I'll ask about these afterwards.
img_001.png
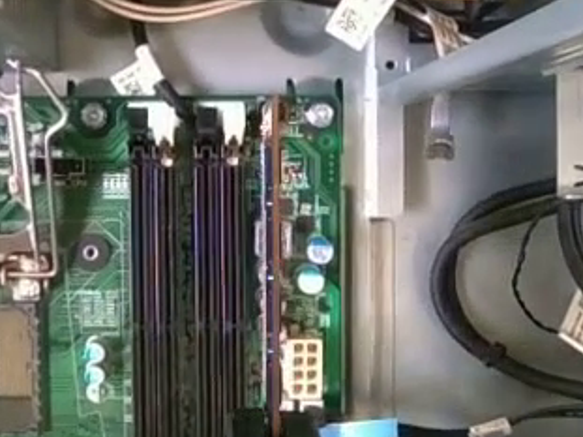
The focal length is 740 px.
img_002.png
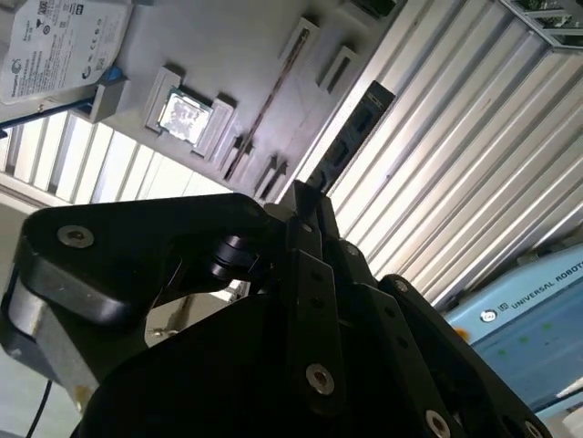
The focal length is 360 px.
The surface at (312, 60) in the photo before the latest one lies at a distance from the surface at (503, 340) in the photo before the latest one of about 11.8 cm.
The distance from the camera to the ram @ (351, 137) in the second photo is 13.9 cm.
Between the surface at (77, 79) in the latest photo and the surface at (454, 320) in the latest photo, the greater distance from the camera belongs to the surface at (454, 320) in the latest photo.
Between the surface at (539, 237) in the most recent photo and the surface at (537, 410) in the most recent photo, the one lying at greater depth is the surface at (537, 410) in the most recent photo.
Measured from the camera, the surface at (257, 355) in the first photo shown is 23.9 cm away.
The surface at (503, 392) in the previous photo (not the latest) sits 26.7 cm from the camera.
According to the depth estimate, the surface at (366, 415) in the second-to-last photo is 26.0 cm from the camera.
